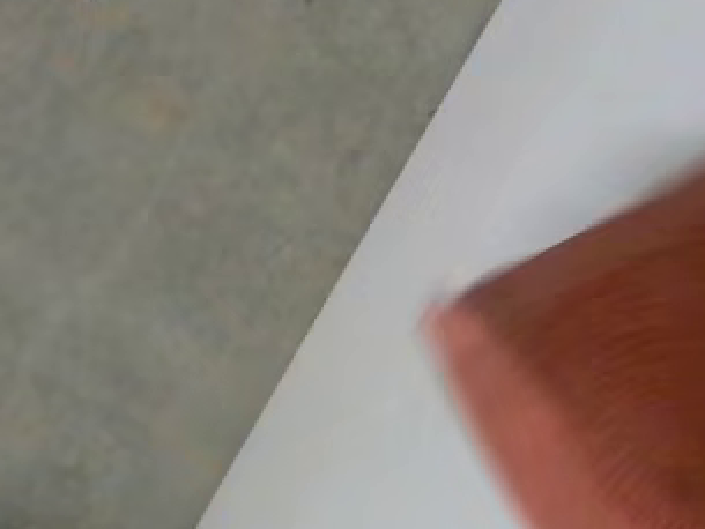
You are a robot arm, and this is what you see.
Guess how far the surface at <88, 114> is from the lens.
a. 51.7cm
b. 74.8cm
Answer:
a
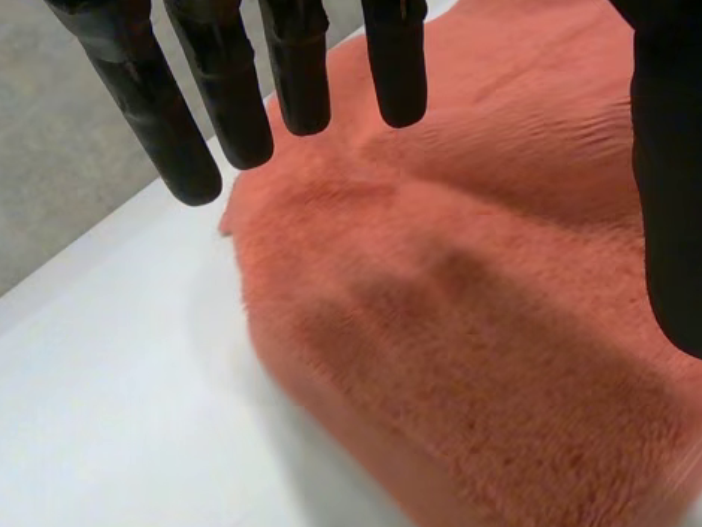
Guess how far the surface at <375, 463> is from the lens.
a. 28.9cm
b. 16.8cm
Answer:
b
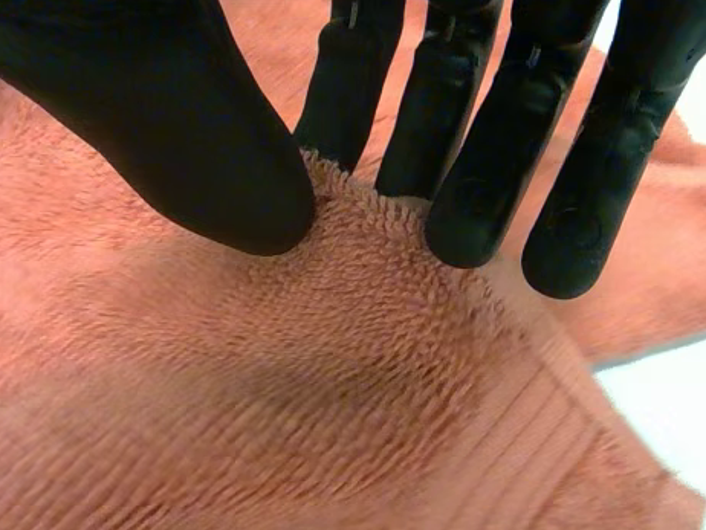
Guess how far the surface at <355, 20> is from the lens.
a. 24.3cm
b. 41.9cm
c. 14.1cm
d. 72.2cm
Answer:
c
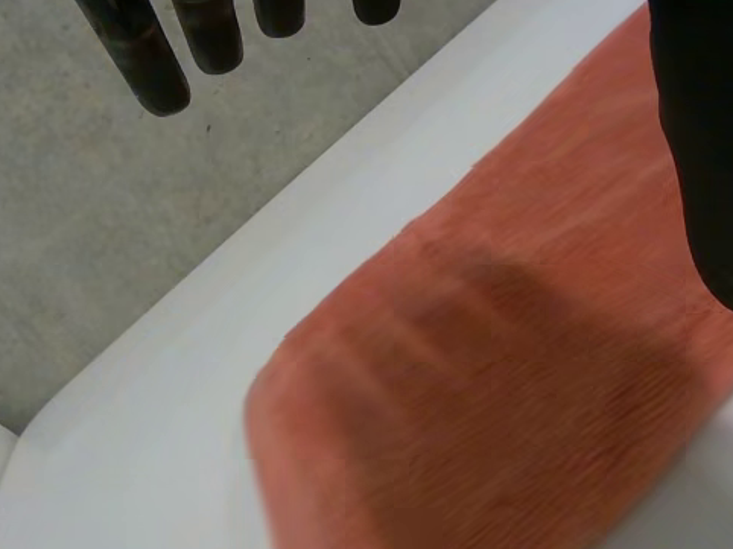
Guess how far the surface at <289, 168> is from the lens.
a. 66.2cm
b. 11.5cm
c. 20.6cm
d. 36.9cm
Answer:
a
